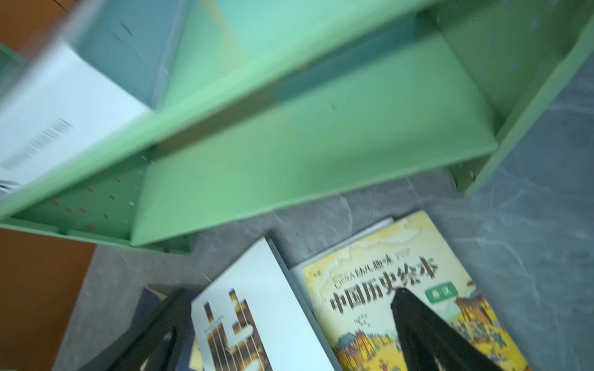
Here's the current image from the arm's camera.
(1) How far is the point at (504, 268) from where the picture was taken? Use a full sentence.
Solution: Along the camera's viewing axis, the point at (504, 268) is 23.6 cm out.
(2) Tell me the distance from the viewpoint to the point at (491, 106). Use a full sentence.
Solution: The point at (491, 106) appears at a camera distance of 19.0 cm.
(3) How much greater is the camera distance to the point at (234, 188) than to the point at (104, 126)? Use a full sentence.
Solution: The range offset of the point at (234, 188) beyond the point at (104, 126) is 14.8 cm.
